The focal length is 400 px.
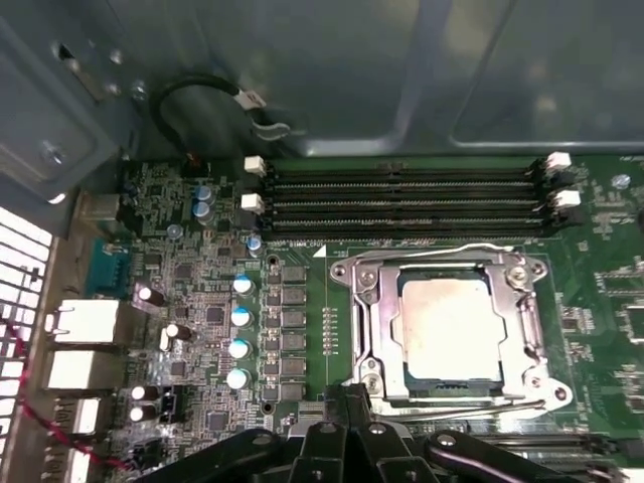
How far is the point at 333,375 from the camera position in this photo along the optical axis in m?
0.177

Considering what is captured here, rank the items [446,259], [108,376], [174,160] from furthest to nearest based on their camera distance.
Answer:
[174,160], [446,259], [108,376]

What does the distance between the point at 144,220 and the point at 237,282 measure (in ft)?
0.209

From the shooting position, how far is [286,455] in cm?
10.6

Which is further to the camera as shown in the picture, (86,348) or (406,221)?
(406,221)

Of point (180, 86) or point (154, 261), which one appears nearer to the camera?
point (180, 86)

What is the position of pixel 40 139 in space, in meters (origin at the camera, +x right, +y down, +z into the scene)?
(-0.093, -0.036, 0.131)

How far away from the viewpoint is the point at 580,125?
192mm

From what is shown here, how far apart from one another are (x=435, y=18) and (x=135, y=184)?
0.161m

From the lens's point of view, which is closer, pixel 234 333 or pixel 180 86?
pixel 180 86

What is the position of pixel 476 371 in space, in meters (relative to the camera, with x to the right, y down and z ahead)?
(0.067, 0.053, 0.169)

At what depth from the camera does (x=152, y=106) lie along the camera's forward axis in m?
0.164

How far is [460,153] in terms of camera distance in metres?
0.212

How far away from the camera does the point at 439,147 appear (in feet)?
0.683

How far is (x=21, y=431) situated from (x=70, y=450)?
0.073 ft

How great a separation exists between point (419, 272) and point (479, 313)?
0.032 meters

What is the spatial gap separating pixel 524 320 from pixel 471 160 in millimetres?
86

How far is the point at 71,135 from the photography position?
139mm

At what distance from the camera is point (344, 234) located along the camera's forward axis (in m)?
0.198

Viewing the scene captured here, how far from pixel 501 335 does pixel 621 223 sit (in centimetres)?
9.2

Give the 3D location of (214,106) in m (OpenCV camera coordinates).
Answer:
(-0.047, -0.062, 0.176)

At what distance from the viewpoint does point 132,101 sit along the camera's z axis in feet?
0.543

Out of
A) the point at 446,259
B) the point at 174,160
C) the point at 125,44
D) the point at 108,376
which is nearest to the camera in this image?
the point at 125,44
